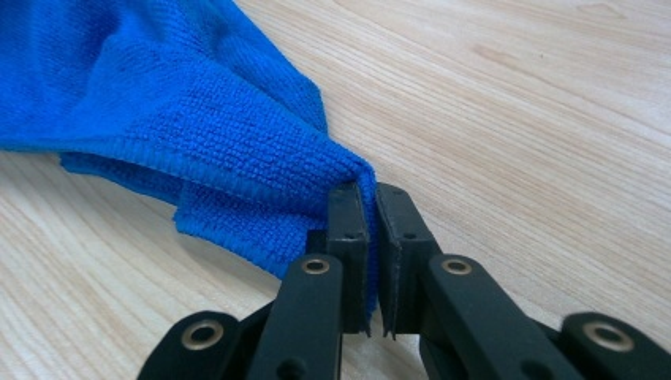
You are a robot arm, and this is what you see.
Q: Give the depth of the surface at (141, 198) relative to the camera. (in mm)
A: Approx. 129 millimeters
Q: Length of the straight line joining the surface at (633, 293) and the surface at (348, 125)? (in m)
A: Approx. 0.110 meters
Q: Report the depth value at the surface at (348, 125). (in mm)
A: Approx. 145 millimeters
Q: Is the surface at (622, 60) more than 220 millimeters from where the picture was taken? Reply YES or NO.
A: NO
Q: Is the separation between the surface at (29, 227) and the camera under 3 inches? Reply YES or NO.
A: NO
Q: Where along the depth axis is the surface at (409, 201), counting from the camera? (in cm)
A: Approx. 9.0 centimeters
